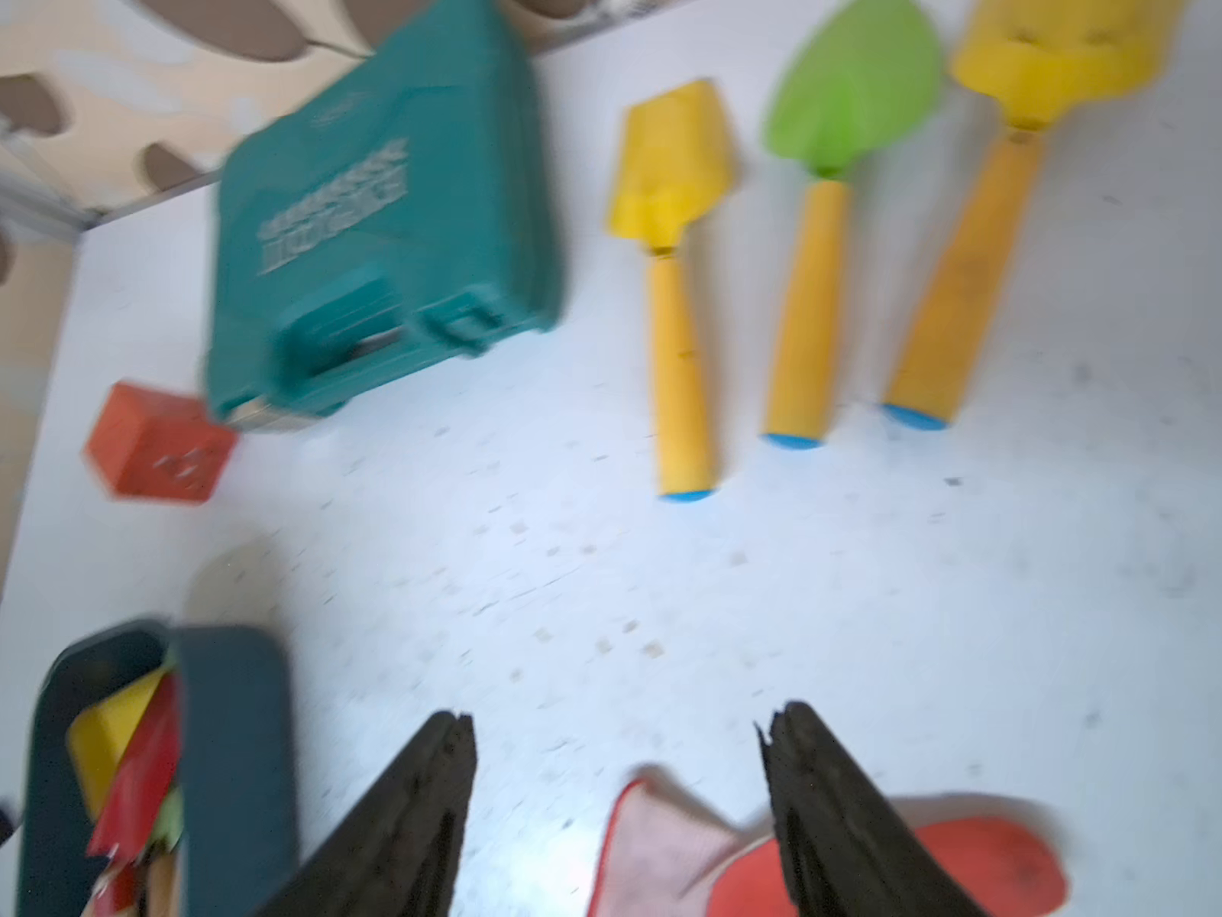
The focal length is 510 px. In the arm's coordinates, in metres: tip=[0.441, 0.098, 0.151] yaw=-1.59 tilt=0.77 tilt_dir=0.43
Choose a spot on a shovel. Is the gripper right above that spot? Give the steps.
Shovel: at (676, 173)
Where the gripper would land: (739, 644)
Offset right in the image ≈ -0.014 m
Offset up in the image ≈ 0.199 m
Image right, in the arm's axes = (cos(yaw), sin(yaw)) = (cos(-1.59), sin(-1.59)) = (-0.019, -1.000)
Image up, in the arm's axes = (-sin(yaw), cos(yaw)) = (1.000, -0.019)
Move = offset right × image right + offset up × image up = -0.014 × (-0.019, -1.000) + 0.199 × (1.000, -0.019) = (0.199, 0.010) m
Goal = tip + move = (0.441, 0.098) + (0.199, 0.010) = (0.640, 0.108) m
Length of the move = √(0.199² + 0.010²) = 0.199 m
Lined up (within 0.02 m)? 0.199 ≥ 0.02, so no
